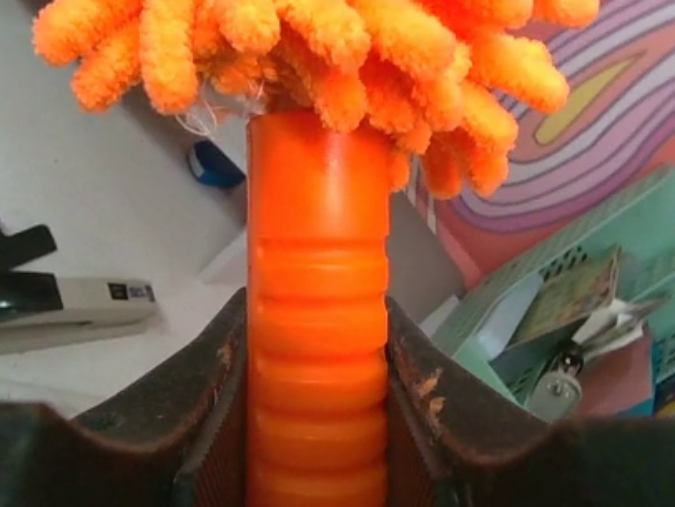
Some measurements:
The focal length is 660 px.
camera range to the spot at pixel (240, 240): 51.2 centimetres
the spot at pixel (458, 418) range from camera: 7.9 centimetres
deeper of the spot at pixel (92, 308) and the spot at pixel (4, 95): the spot at pixel (4, 95)
